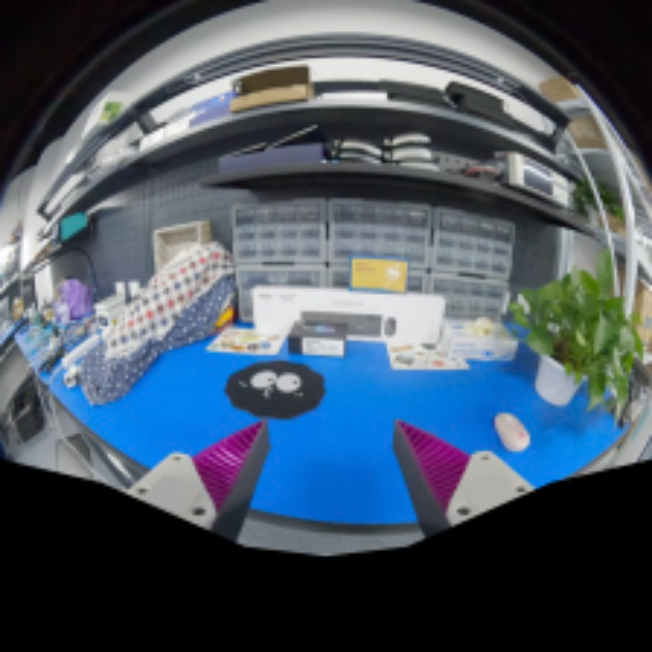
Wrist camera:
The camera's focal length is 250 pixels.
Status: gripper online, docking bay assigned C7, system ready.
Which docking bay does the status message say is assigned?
The assigned docking bay is C7.
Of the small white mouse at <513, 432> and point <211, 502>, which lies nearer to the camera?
Comparing the small white mouse at <513, 432> and point <211, 502>, the smaller distance from the camera belongs to point <211, 502>.
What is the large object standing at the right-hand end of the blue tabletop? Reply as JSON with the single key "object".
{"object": "potted plant"}
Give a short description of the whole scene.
A wide fisheye view shows a workbench with a bright blue top, holding boxes, draped patterned cloth and other small items. Clear-fronted storage drawers stand along the back, with dark shelves of assorted things above them. Two gripper fingers with magenta ribbed parts reach in from the bottom.
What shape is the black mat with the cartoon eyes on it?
Roughly round, with a wavy edge
